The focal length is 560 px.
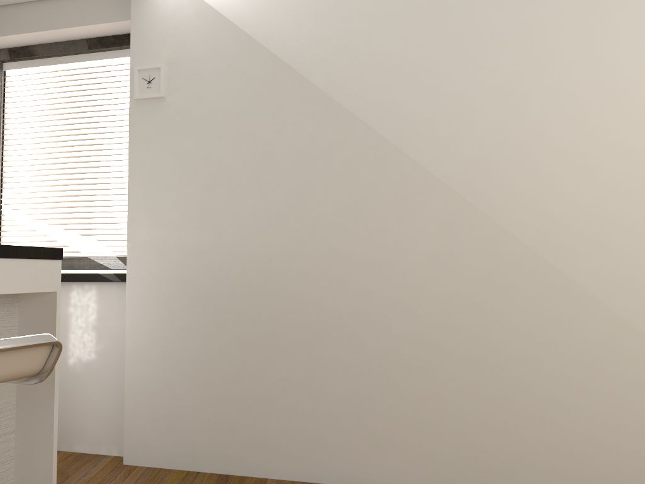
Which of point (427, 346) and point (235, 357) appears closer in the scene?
point (427, 346)

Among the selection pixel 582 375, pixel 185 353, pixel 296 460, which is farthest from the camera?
pixel 185 353

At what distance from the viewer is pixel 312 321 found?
109 inches

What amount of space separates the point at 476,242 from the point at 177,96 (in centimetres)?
174

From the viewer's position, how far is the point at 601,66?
97.9 inches

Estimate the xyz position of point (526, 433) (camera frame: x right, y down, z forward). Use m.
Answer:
(0.91, 0.85, 2.49)

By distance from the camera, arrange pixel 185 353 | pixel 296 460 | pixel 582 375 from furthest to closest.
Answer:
pixel 185 353
pixel 296 460
pixel 582 375

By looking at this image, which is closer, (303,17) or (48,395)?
(48,395)

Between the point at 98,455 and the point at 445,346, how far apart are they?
6.65 ft

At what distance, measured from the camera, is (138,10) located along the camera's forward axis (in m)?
3.09

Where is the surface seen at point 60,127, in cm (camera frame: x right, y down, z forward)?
(-540, -236, 1153)

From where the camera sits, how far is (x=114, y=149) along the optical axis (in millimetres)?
3426

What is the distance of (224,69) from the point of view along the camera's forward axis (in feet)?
9.66

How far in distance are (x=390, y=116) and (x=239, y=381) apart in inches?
59.9

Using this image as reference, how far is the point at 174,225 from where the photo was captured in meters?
2.97

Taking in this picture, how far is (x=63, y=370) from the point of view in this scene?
10.6 feet

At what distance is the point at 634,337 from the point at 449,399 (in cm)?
84

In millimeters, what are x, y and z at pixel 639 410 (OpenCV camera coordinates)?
(1349, 718, 2382)

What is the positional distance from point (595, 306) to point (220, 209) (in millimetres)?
1843

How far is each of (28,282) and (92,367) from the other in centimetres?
101

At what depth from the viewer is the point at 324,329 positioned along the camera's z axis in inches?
108

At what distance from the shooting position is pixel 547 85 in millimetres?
2539

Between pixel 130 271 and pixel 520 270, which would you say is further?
pixel 130 271
